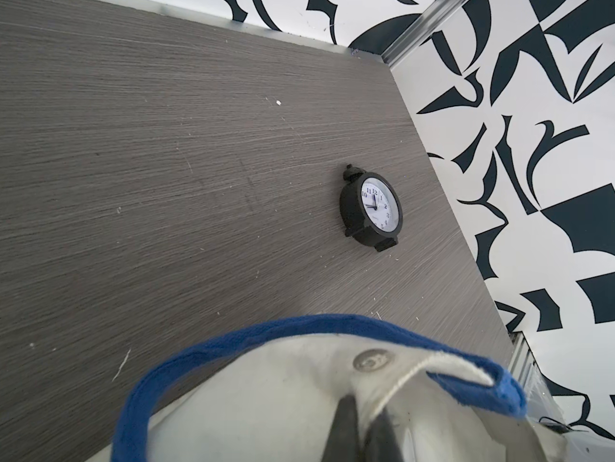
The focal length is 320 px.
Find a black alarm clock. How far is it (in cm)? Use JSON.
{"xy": [370, 207], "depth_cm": 47.7}
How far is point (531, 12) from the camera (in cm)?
63.6
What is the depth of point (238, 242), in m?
0.358
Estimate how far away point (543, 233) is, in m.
0.720
